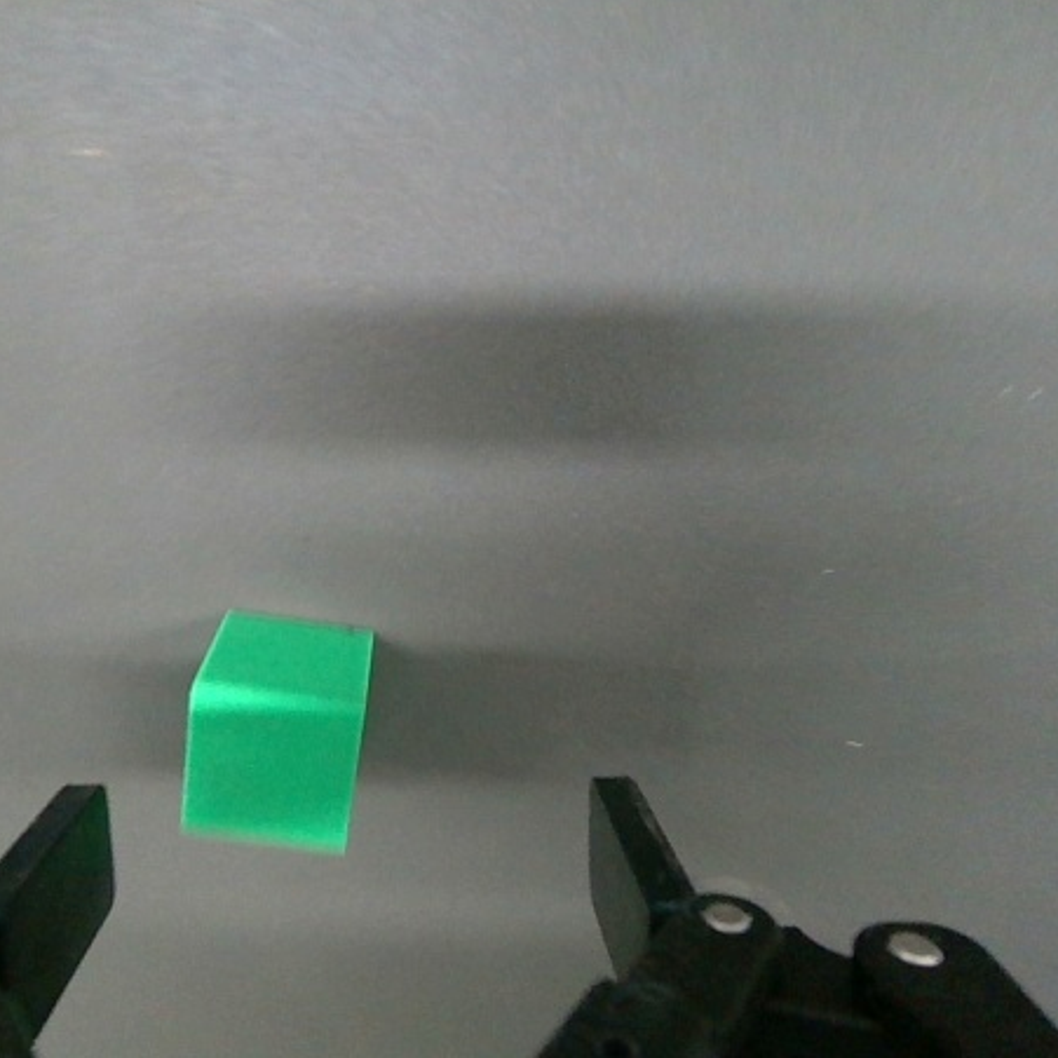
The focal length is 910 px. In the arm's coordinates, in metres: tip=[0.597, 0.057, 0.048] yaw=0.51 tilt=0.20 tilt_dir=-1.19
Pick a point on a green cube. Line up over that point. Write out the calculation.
Green cube: at (277, 730)
Going straight down, the gripper lands at: (361, 792)
Offset right in the picture: about -0.016 m
Offset up in the picture: about 0.014 m
Picture right, in the arm's axes = (cos(yaw), sin(yaw)) = (cos(0.51), sin(0.51)) = (0.873, 0.488)
Picture up, in the arm's axes = (-sin(yaw), cos(yaw)) = (-0.488, 0.873)
Move = offset right * picture right + offset up * picture up = -0.016 * (0.873, 0.488) + 0.014 * (-0.488, 0.873) = (-0.021, 0.004) m
Goal = tip + move = (0.597, 0.057) + (-0.021, 0.004) = (0.576, 0.061) m
Length of the move = sqrt((-0.021)^2 + 0.004^2) = 0.021 m
Lined up already (within 0.02 m)? 0.021 >= 0.02, so no
